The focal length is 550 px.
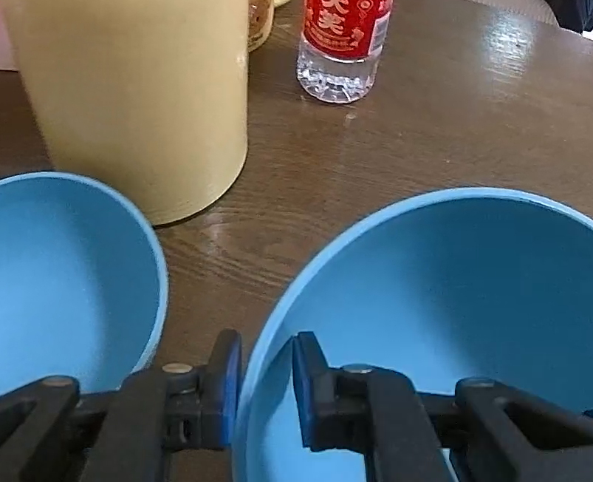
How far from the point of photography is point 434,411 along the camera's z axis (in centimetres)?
9.9

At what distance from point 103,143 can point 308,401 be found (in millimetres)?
228

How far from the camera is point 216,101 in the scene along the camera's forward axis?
0.30 m

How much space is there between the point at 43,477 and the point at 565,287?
17.2 cm

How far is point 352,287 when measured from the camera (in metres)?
0.18

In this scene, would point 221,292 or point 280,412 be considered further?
point 221,292

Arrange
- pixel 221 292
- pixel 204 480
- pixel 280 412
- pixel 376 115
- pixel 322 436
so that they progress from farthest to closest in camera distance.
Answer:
pixel 376 115
pixel 221 292
pixel 204 480
pixel 280 412
pixel 322 436

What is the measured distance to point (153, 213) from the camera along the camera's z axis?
1.134 feet

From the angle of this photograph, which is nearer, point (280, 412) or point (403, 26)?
point (280, 412)

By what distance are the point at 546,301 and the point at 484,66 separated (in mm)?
351

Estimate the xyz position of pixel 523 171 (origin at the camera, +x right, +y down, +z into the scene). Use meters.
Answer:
(0.182, -0.054, 0.415)

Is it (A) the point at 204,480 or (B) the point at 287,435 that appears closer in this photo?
(B) the point at 287,435

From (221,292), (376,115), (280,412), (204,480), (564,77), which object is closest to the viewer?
(280,412)

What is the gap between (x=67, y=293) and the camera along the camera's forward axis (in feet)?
1.04

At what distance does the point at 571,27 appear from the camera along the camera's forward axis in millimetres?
1061

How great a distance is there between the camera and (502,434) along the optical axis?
0.257ft

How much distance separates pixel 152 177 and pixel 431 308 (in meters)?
0.19

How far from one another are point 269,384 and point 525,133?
0.37 m

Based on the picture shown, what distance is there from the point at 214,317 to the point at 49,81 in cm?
16.6

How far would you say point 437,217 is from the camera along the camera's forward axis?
17.6 cm

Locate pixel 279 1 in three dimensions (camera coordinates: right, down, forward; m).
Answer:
(-0.014, -0.218, 0.475)

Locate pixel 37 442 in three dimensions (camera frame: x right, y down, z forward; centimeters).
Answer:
(-3.8, 3.0, 7.2)

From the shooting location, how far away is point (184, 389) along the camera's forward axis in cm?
10.6
